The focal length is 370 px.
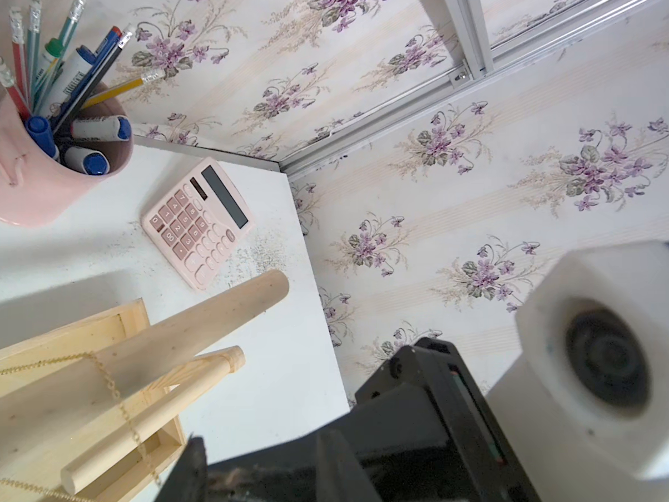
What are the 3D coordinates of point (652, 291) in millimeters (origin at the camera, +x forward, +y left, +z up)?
(78, -55, -7)

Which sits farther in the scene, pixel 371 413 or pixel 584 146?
pixel 584 146

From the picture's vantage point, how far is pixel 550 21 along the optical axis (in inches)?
24.49

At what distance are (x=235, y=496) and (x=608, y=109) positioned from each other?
2.379ft

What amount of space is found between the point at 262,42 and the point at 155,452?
0.434m

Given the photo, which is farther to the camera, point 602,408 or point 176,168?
point 176,168

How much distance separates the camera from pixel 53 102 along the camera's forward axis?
258mm

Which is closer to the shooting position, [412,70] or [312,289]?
[412,70]

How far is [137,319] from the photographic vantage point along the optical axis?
1.157ft

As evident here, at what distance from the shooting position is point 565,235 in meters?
0.665

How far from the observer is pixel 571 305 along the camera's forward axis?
0.293 feet

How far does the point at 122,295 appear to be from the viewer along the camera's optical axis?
373 mm

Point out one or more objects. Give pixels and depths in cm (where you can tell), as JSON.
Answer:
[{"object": "gold necklace", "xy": [123, 413]}, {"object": "pink pen cup", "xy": [41, 170], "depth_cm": 23.5}, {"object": "pink calculator", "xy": [198, 222], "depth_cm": 47.5}]

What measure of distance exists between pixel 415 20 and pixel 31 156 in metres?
0.468

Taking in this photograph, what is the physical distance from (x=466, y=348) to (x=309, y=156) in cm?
45.8

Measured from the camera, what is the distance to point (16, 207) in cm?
27.0

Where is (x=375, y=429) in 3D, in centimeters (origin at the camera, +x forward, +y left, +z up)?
(12.0, -1.1, -5.1)

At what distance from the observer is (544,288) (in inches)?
3.69
